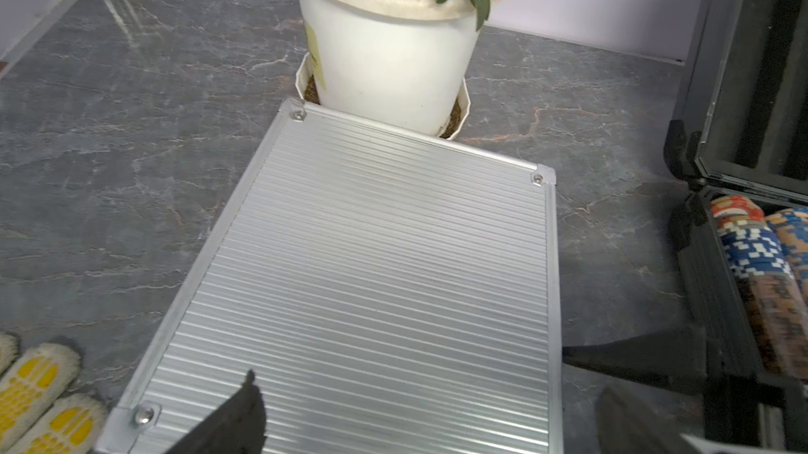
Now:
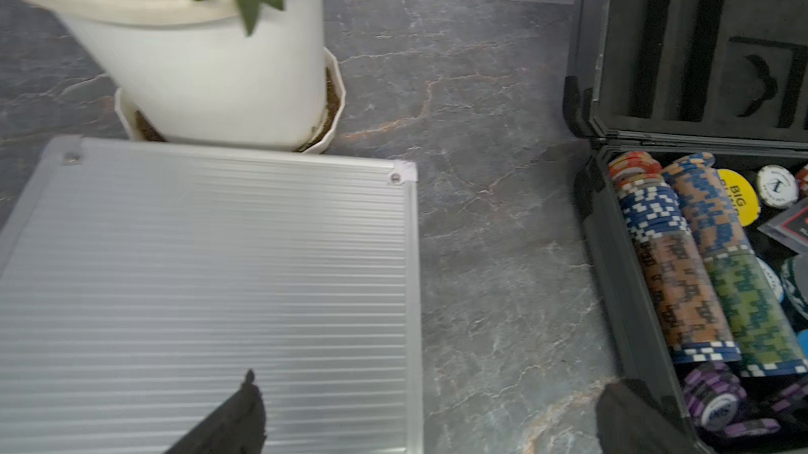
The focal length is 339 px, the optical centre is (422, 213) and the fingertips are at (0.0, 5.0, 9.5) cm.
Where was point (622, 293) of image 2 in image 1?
[719, 320]
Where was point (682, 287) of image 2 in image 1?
[784, 324]
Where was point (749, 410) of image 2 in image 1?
out of view
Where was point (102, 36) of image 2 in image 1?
[340, 22]
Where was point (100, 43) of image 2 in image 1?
[332, 27]
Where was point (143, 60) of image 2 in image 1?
[361, 44]
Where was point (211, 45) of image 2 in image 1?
[413, 40]
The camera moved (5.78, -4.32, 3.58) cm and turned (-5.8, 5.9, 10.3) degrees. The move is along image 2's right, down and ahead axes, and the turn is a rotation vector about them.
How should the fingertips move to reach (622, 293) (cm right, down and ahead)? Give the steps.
Same point in image 1: (719, 320)
Lens distortion: small
Corrected for the turn = (719, 320) rotated by (5.8, -5.9, -10.3) degrees = (668, 231)
Disparity in y = 231 - 293 = -62 px
Pixels from centre = 231 - 213 = 18 px
Depth = (focal length · move down - pixels from centre · move ahead) / disparity = (339 · (-4.32) - 18 · 3.58) / (-62) = (-1464.48 - 64.44) / (-62) = -1528.92 / (-62) = 24.7 cm
Right of the camera ≈ 14.5 cm
Down from the camera ≈ 5.4 cm
From the fingertips = (right, down, depth) - fingertips = (14.5, 5.4, 24.7) - (0.0, 5.0, 9.5) = (14.5, 0.4, 15.2) cm
Is that point where the fingertips would close? no
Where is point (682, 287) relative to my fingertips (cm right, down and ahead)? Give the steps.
Same point in image 1: (784, 324)
Lens distortion: small
Corrected for the turn = (784, 324) rotated by (5.8, -5.9, -10.3) degrees = (721, 223)
Disparity in y = 223 - 287 = -64 px
Pixels from centre = 223 - 213 = 10 px
Depth = (focal length · move down - pixels from centre · move ahead) / disparity = (339 · (-4.32) - 10 · 3.58) / (-64) = (-1464.48 - 35.8) / (-64) = -1500.28 / (-64) = 23.4 cm
Right of the camera ≈ 18.0 cm
Down from the camera ≈ 4.8 cm
From the fingertips = (right, down, depth) - fingertips = (18.0, 4.8, 23.4) - (0.0, 5.0, 9.5) = (18.0, -0.2, 13.9) cm
Is that point where the fingertips would close? no
